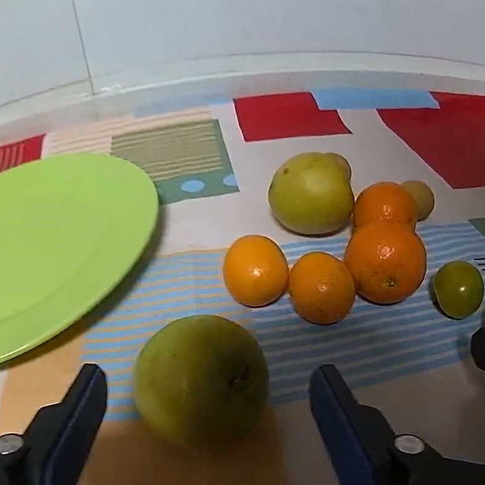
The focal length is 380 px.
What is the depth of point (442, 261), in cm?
19.6
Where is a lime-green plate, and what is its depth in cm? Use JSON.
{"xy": [19, 256], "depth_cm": 23.6}
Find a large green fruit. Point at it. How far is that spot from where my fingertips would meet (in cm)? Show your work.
Where the fingertips would meet: at (207, 371), depth ≈ 13.1 cm
Large green fruit: at (200, 372), depth ≈ 11.7 cm
Forward = object depth - fingertip depth = 11.7 - 13.1 = -1.4 cm
Right of the fingertips ≈ -0.2 cm
Down from the fingertips ≈ -0.3 cm
Total distance = √(forward² + right² + down²) = √((-1.4)² + (-0.2)² + (-0.3)²) = 1.4 cm
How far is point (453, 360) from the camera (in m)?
0.149
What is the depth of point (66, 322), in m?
0.170
